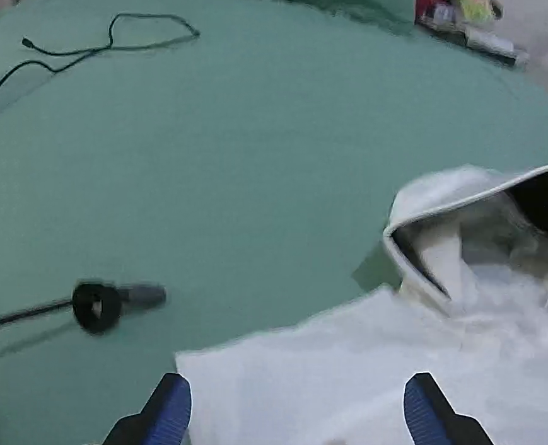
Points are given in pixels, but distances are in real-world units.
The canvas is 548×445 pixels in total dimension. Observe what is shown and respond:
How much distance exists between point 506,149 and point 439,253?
0.330 meters

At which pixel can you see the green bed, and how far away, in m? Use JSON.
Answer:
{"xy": [238, 129], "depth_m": 0.323}

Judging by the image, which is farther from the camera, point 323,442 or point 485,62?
point 485,62

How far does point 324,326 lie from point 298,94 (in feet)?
0.927

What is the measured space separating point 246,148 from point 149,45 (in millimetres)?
270

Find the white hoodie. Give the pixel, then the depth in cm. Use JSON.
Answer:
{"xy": [355, 410], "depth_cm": 15.9}

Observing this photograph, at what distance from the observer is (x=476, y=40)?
3.143ft

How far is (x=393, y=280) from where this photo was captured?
23.0 centimetres

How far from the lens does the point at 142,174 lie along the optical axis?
0.257 m

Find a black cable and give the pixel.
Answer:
(93, 301)

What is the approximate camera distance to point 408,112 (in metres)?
0.442

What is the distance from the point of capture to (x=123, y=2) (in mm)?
640

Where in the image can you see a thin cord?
[112, 40]

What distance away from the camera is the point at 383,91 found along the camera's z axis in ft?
1.555

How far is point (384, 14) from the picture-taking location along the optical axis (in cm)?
83.9

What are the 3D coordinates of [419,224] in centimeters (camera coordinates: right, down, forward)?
(9.0, -0.1, 23.3)

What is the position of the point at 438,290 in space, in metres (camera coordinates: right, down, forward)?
(0.095, 0.037, 0.208)

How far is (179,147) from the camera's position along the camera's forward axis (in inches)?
11.37

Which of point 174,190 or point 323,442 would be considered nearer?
point 323,442

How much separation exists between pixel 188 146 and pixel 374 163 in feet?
0.512
